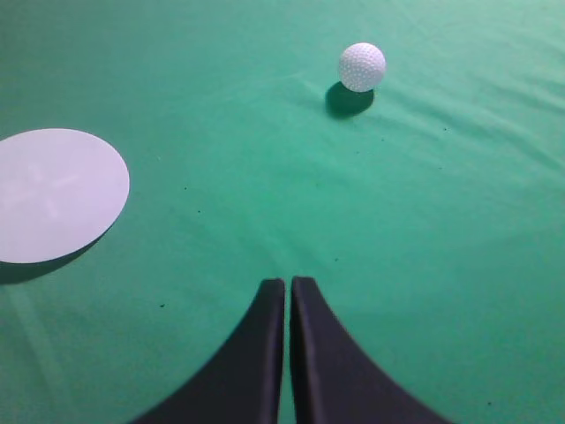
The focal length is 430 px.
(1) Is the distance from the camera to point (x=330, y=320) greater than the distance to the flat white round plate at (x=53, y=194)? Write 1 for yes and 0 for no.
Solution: 0
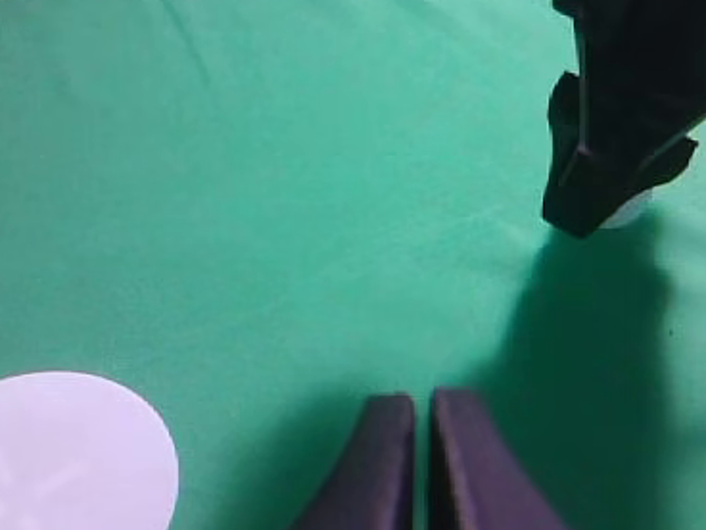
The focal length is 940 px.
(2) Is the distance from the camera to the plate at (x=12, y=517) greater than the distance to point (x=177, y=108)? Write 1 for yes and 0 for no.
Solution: 0
